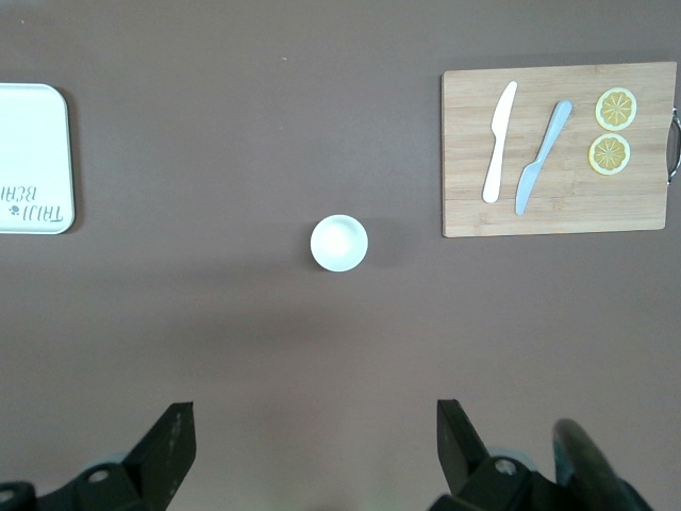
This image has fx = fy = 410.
Estimate the true distance between the spot at (53, 385) and the spot at (27, 130). [m]
I get 0.407 m.

Is it the spot at (621, 76) or the spot at (53, 385) that's closer to the camera?
The spot at (621, 76) is closer.

How far is the spot at (301, 447) to the spot at (621, 76) (m)?
It comes to 0.746 m.

How far does the camera sit from the spot at (301, 447) (m)?
The camera is 0.679 m from the spot at (301, 447).

Find the distance between the spot at (144, 375) and the camera. [m]
About 0.666 m from the camera.

